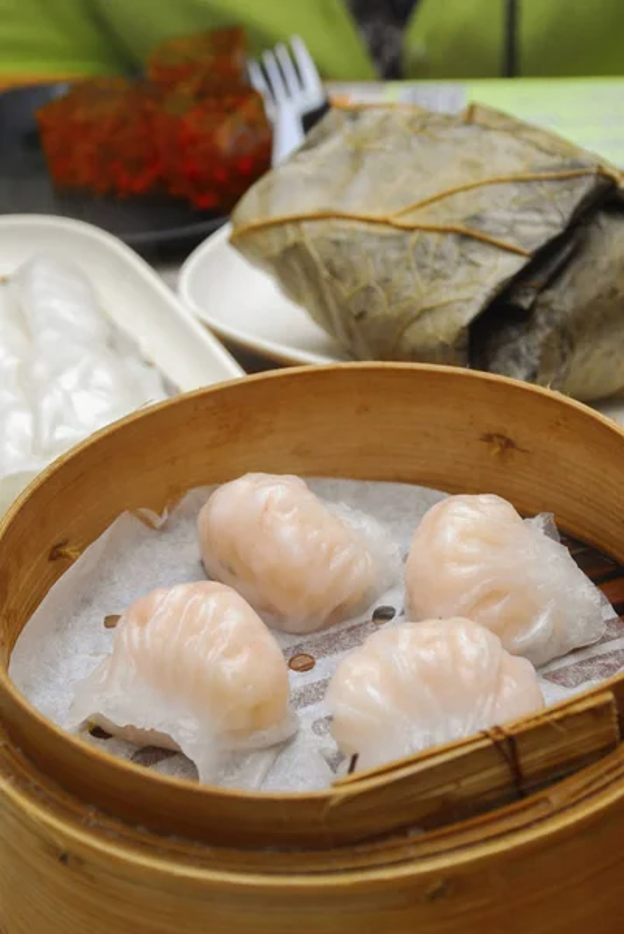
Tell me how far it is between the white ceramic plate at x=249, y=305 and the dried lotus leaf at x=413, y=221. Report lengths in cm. About 9 centimetres.
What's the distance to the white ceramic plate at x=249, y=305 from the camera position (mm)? That's 612 millimetres.
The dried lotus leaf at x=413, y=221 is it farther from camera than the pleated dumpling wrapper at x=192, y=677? yes
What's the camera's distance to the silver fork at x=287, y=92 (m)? 0.77 metres, roughly.
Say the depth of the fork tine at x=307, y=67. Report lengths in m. Roughly 0.77 metres.
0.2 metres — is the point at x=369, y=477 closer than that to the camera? no
